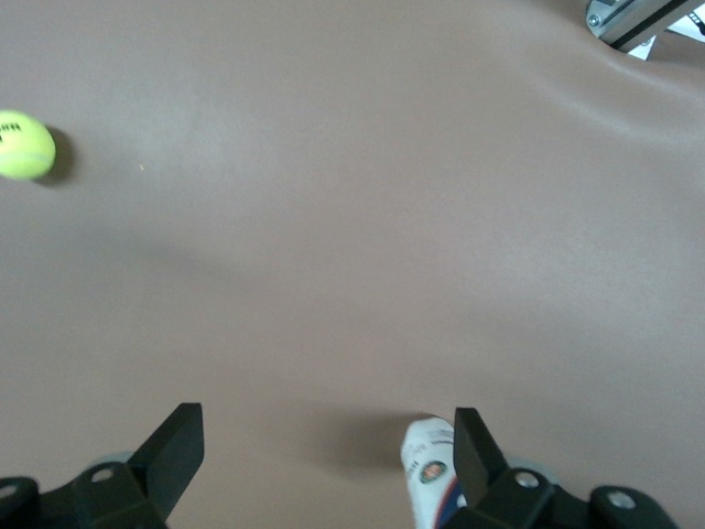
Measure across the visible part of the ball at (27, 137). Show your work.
Real span ≈ 6.6 cm
Opposite edges: (27, 115), (27, 179)
Span in pixels = 179 − 115 = 64 px
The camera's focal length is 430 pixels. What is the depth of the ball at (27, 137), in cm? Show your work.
Depth = focal length × real span ÷ span in pixels = 430 × 6.6 ÷ 64 = 44.3 cm
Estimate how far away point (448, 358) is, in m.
0.507
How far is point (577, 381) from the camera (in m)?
0.508
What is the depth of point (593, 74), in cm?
47.2
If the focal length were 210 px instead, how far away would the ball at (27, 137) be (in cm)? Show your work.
Depth = focal length × real span ÷ span in pixels = 210 × 6.6 ÷ 64 = 21.7 cm
